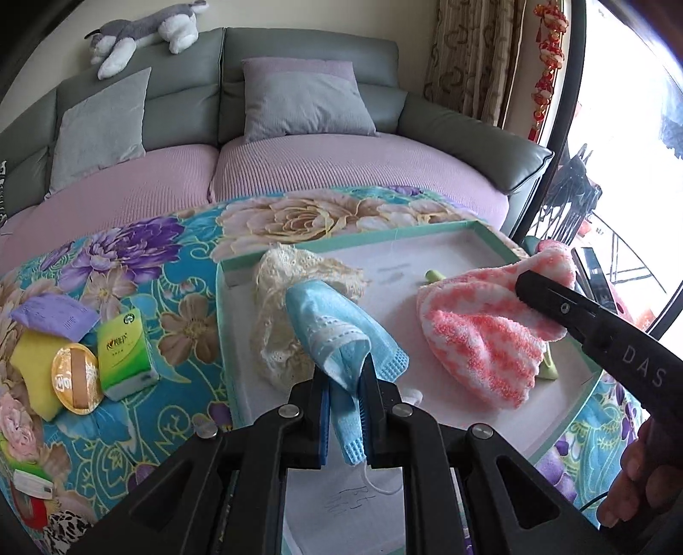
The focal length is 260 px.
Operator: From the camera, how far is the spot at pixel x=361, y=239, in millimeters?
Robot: 241
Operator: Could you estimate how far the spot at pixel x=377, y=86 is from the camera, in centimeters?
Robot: 85.3
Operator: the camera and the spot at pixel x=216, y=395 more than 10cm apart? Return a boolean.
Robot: true
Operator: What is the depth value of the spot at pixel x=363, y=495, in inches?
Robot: 4.7
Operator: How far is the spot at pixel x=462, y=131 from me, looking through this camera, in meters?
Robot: 0.733
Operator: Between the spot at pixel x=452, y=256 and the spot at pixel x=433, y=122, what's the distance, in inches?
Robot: 33.9
